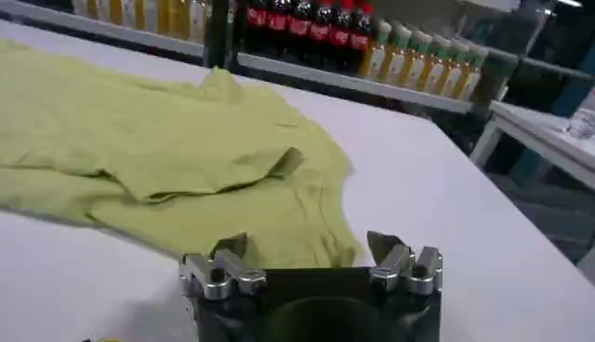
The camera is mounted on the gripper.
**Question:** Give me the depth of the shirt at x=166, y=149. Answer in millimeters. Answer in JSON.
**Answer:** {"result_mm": 311}

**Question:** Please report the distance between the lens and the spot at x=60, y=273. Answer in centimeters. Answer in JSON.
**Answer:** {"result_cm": 17.9}

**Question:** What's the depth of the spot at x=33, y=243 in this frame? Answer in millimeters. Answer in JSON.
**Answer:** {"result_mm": 191}

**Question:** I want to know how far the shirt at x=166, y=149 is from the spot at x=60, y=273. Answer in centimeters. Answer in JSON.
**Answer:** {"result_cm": 15.7}

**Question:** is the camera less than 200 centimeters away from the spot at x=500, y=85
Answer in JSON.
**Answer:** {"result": true}

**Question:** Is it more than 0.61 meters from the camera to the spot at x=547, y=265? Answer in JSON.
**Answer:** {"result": false}

